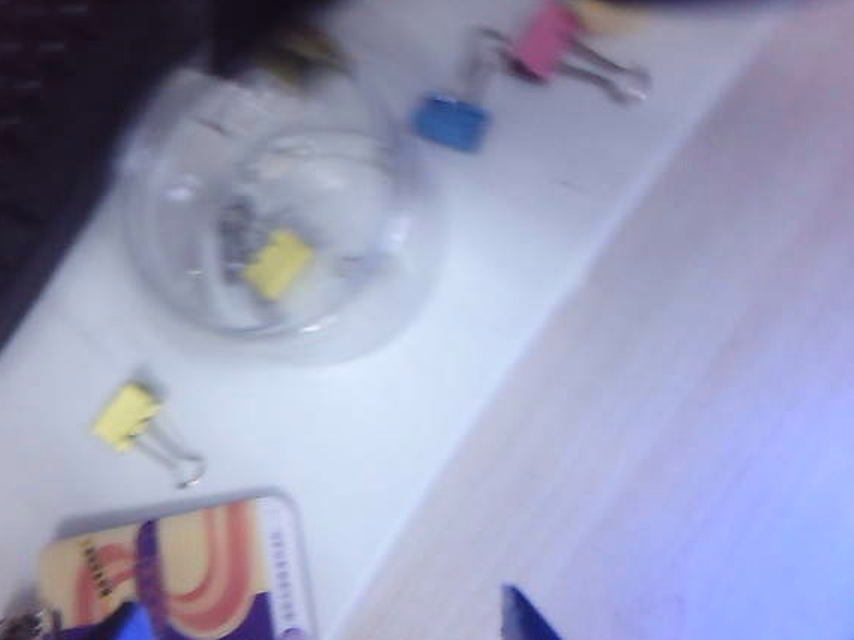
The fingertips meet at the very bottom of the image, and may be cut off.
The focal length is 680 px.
Q: lateral offset of the pink clip from the end effector's fingertips. Give it in mm. -> 68 millimeters to the right
how much further does the gripper need to advance to be level with the pink clip
Give it in mm. -> approx. 215 millimeters
Find how much the pink clip is above or below the end effector axis, per the wrist camera. Give it in mm. -> 58 millimeters up
